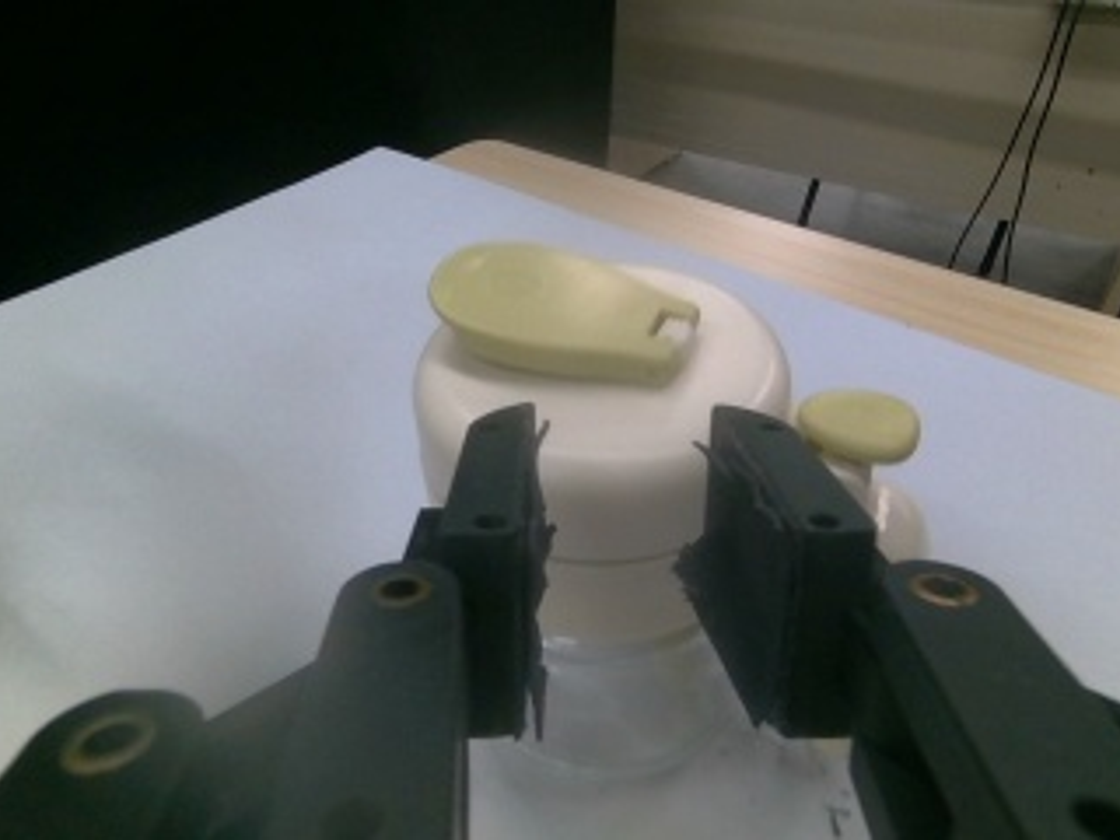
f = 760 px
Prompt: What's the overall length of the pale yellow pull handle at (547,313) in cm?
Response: About 4.9 cm.

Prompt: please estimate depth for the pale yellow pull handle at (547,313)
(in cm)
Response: 15.1 cm or so.

